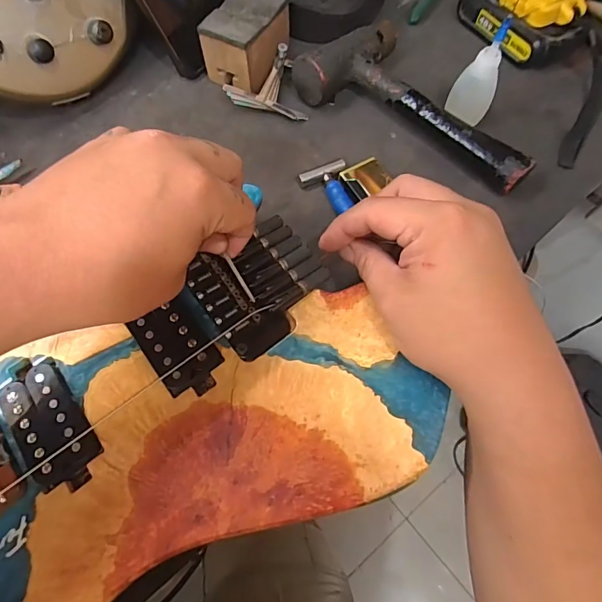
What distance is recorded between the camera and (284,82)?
1.290 feet

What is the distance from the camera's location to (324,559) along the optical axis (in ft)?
1.709

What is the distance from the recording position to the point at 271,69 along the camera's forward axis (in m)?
0.390

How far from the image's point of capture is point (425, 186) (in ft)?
0.849

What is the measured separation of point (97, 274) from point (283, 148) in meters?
0.247

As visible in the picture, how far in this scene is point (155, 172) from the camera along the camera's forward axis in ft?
0.588

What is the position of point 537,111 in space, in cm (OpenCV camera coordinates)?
(21.1, -17.1, 39.3)

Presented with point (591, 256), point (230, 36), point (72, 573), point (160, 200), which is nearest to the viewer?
point (160, 200)

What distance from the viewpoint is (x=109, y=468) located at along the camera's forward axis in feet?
0.759

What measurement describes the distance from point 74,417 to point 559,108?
18.18 inches

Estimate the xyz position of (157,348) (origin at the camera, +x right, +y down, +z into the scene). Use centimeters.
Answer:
(-8.7, 2.8, 25.1)

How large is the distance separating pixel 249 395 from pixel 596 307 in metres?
0.684

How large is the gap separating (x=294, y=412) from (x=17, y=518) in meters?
0.160

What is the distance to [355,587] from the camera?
89.7 centimetres

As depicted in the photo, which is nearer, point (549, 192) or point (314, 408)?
point (314, 408)

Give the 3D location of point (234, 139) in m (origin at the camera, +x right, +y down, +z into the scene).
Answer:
(-0.060, -0.145, 0.372)

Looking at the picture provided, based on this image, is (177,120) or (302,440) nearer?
(302,440)

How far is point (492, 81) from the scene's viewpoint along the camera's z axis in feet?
1.150

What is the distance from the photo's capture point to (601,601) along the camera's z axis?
23.6 cm

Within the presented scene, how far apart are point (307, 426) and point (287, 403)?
18mm

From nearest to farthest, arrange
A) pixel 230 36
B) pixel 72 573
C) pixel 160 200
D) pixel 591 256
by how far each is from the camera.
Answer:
pixel 160 200 → pixel 72 573 → pixel 230 36 → pixel 591 256

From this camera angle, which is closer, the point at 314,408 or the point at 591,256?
the point at 314,408

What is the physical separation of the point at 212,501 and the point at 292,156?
276 mm
